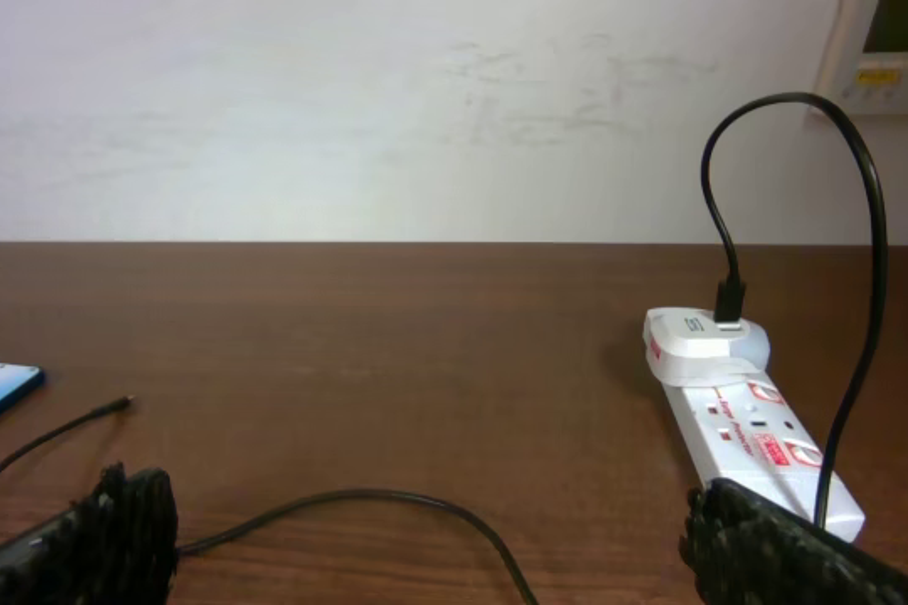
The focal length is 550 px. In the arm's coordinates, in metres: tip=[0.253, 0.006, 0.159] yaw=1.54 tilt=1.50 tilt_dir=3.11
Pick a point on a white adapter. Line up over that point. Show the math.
White adapter: at (750, 444)
Where the gripper would land: below the picture
Offset right in the picture ≈ 0.169 m
Offset up in the picture ≈ 0.162 m
Picture right, in the arm's axes = (cos(yaw), sin(yaw)) = (cos(1.54), sin(1.54)) = (0.031, 1.000)
Picture up, in the arm's axes = (-sin(yaw), cos(yaw)) = (-1.000, 0.031)
Move = offset right · picture right + offset up · picture up = 0.169 · (0.031, 1.000) + 0.162 · (-1.000, 0.031) = (-0.157, 0.174) m
New position = tip + move = (0.253, 0.006) + (-0.157, 0.174) = (0.096, 0.180) m
Length of the move = √((-0.157)² + 0.174²) = 0.234 m
Already lined up (within 0.02 m)? 0.234 ≥ 0.02, so no
